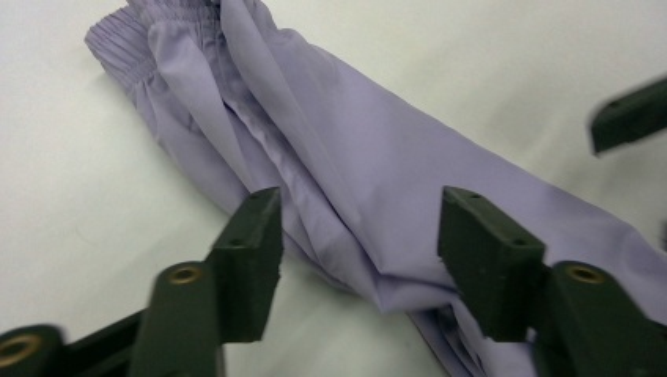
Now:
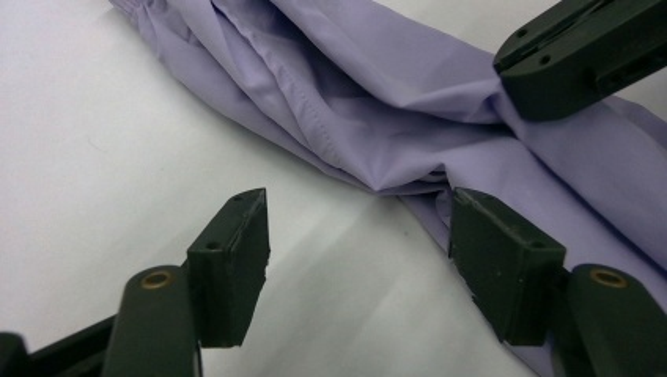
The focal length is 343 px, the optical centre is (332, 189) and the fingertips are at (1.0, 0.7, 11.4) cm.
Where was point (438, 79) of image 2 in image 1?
[434, 175]
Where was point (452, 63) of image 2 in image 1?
[456, 168]
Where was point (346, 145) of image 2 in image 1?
[357, 266]
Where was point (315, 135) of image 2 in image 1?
[327, 254]
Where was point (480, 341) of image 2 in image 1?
out of view
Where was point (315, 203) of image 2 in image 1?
[316, 311]
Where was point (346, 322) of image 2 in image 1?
out of view
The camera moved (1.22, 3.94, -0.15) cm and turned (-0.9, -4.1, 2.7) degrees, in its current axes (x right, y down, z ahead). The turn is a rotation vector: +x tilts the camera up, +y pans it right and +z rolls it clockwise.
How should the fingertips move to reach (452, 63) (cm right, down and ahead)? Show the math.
Same point in image 1: (456, 168)
Lens distortion: small
Without the rotation = (456, 168) rotated by (0.9, 4.1, -2.7) degrees = (483, 155)
Shift in y = 155 - 63 = 92 px
Pixels from centre = 155 - 189 = -34 px
Depth = (focal length · move down - pixels from centre · move ahead) / shift = (343 · 3.94 - (-34) · (-0.15)) / 92 = (1351.42 - 5.1) / 92 = 1346.32 / 92 = 14.6 cm
Right of the camera = (x - centre x) · depth / focal length = (452 - 332) · 14.6 / 343 = 5.1 cm
Down from the camera = (y - centre y) · depth / focal length = (63 - 189) · 14.6 / 343 = -5.4 cm
Offset = (right, down, depth) - fingertips = (5.1, -5.4, 14.6) - (1.0, 0.7, 11.4) = (4.1, -6.1, 3.2) cm
Would closing now pinch that exact spot? no
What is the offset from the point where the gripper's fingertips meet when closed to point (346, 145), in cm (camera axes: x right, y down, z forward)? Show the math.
Same point in image 1: (357, 266)
Lens distortion: small
Without the rotation = (357, 266) rotated by (0.9, 4.1, -2.7) degrees = (385, 259)
Shift in y = 259 - 145 = 114 px
Pixels from centre = 259 - 189 = 70 px
Depth = (focal length · move down - pixels from centre · move ahead) / shift = (343 · 3.94 - 70 · (-0.15)) / 114 = (1351.42 - (-10.5)) / 114 = 1361.92 / 114 = 11.9 cm
Right of the camera = (x - centre x) · depth / focal length = (346 - 332) · 11.9 / 343 = 0.5 cm
Down from the camera = (y - centre y) · depth / focal length = (145 - 189) · 11.9 / 343 = -1.5 cm
Offset = (right, down, depth) - fingertips = (0.5, -1.5, 11.9) - (1.0, 0.7, 11.4) = (-0.5, -2.2, 0.5) cm
Would closing now pinch that exact spot? no
